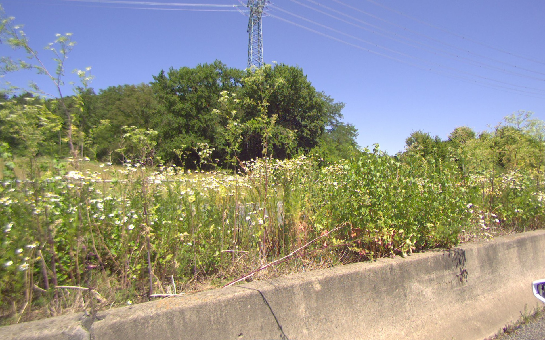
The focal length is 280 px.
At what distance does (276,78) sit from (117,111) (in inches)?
2412

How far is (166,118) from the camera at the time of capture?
41.4 m

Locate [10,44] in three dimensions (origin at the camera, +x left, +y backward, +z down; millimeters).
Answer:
(1814, -1924, -842)

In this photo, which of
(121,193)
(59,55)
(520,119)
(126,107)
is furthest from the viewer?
(126,107)

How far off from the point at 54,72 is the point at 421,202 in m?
3.26

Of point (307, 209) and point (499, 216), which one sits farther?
point (499, 216)

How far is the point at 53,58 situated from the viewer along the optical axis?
1.93m

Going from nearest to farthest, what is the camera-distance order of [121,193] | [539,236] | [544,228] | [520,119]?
[539,236], [544,228], [520,119], [121,193]

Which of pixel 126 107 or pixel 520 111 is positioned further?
pixel 126 107

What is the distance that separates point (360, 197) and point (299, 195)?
110cm

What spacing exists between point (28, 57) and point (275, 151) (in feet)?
144

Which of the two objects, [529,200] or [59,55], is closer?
[59,55]

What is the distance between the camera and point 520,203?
13.4 ft

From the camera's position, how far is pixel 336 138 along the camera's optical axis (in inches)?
2318

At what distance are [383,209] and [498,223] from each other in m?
2.53

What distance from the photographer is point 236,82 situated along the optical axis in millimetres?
1936

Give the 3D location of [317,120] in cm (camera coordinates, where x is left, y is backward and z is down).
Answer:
(-765, -4939, -875)

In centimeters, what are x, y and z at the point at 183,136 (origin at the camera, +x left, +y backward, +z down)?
(1337, -4108, -503)

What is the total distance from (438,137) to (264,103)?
47549 millimetres

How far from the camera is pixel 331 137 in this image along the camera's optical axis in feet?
189

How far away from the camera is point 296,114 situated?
4917cm

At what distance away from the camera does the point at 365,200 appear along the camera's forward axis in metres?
2.58

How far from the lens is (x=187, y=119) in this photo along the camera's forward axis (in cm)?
4195
